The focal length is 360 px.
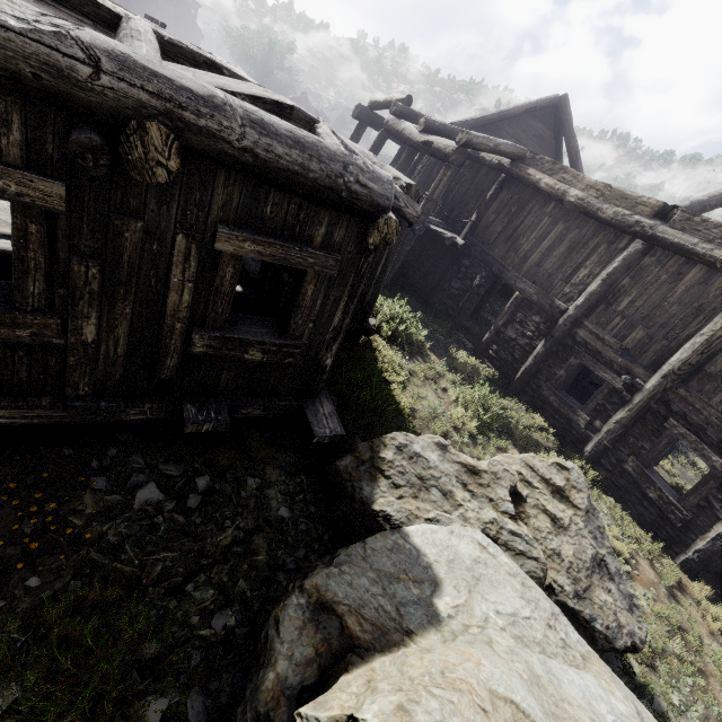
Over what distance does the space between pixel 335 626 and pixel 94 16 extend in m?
5.95

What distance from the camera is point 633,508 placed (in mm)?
7793

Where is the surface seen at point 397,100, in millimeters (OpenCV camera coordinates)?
(1341, -9510, 13203)

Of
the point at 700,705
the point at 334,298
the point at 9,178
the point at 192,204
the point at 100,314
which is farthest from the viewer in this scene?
the point at 700,705

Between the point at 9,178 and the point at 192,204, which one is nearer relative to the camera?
the point at 9,178

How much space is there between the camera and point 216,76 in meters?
4.01

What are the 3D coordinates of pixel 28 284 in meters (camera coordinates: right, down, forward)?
(-2.63, -0.60, 2.86)

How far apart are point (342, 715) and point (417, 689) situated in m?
0.41

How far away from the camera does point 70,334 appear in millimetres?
3207

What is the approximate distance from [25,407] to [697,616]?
10100 mm

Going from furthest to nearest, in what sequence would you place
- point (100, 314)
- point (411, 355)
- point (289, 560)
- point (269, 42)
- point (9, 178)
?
point (269, 42), point (411, 355), point (289, 560), point (100, 314), point (9, 178)

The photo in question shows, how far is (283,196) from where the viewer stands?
11.2 ft

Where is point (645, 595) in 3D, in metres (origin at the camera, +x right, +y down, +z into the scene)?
(4.68, 3.85, 5.93)

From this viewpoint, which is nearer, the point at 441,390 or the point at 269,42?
the point at 441,390

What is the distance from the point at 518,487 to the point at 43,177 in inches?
221

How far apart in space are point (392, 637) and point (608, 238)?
9.99m

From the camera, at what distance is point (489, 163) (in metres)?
11.9

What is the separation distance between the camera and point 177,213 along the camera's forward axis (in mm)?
3068

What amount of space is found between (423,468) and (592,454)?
20.1 ft

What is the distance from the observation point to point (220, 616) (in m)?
3.20

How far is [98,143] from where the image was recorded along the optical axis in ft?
8.07

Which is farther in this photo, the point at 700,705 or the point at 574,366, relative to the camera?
the point at 574,366

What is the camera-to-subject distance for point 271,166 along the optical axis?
3102 mm
